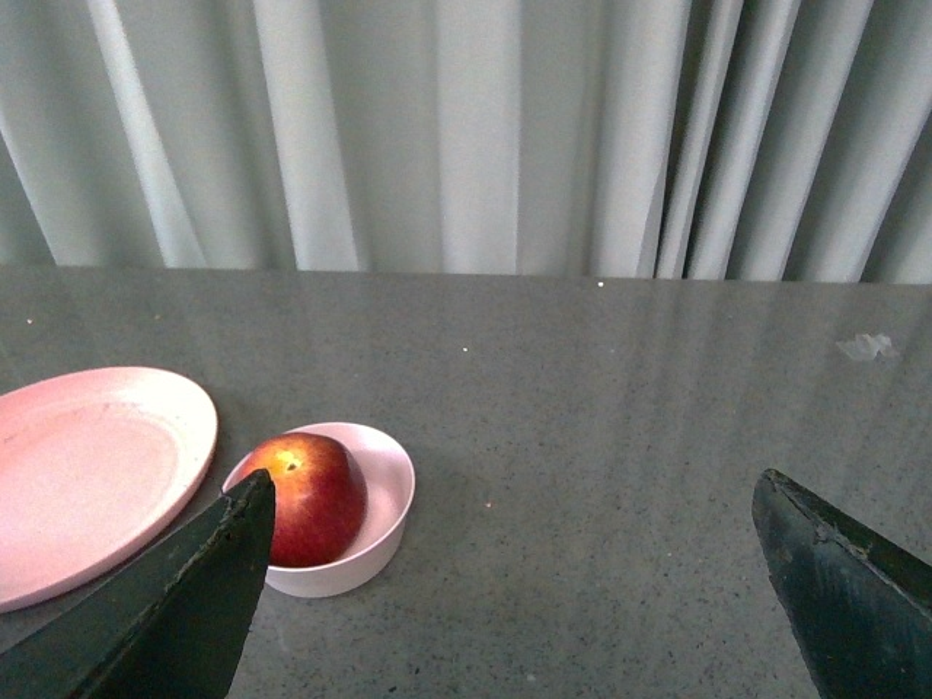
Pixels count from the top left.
**How far to go forward till I'm level with the apple seen at (x=318, y=481)? In mm, please. Leave out the unit.**
178

**If the hand keeps moving straight where it points, how far until the fingertips are level with the bowl seen at (x=386, y=466)? In mm, please. Leave out the unit.**
235

**Is the apple seen at (x=318, y=481) left or right of the gripper, and by how much? In mm, please.**
left: 94

